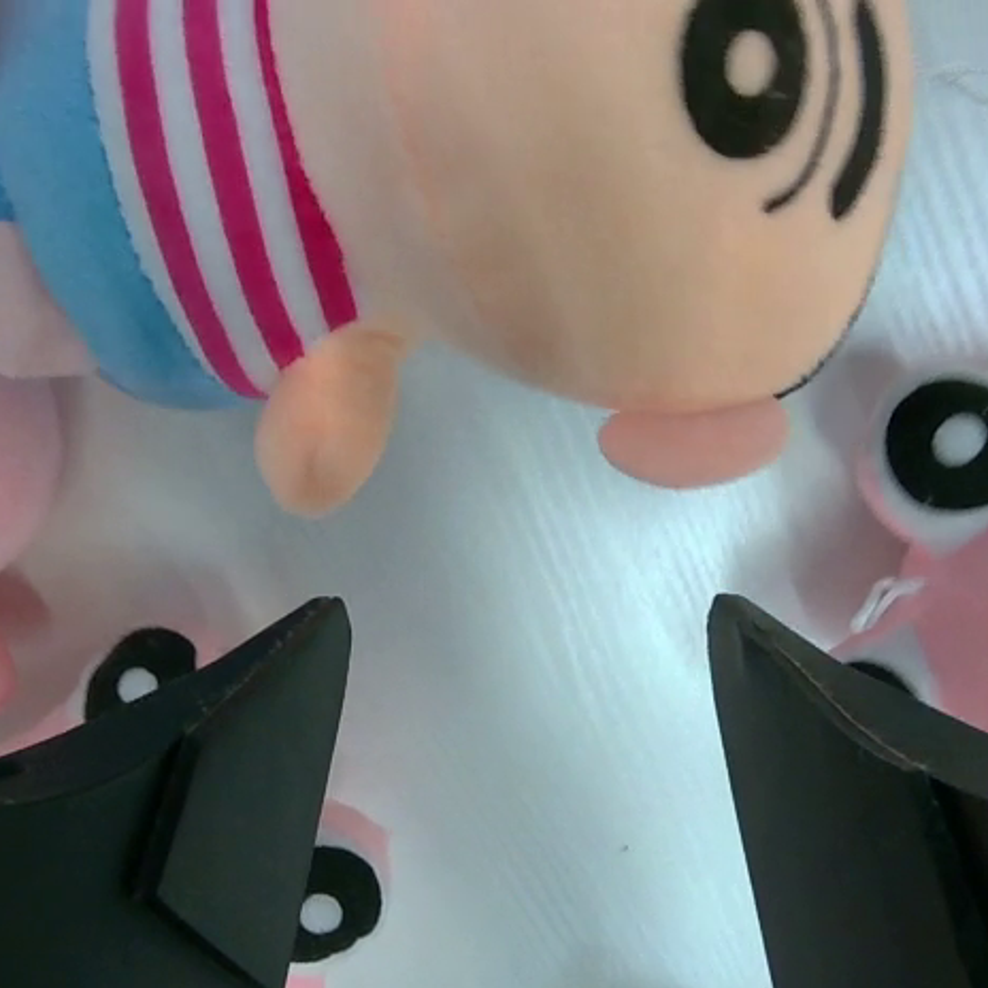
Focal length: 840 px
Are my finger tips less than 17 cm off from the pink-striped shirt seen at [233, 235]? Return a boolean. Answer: true
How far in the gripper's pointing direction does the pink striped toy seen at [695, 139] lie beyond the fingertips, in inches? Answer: I'd say 0.8 in.
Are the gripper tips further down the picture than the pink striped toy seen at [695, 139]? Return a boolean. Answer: True.
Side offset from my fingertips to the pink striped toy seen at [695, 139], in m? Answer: Something like 0.021 m right.
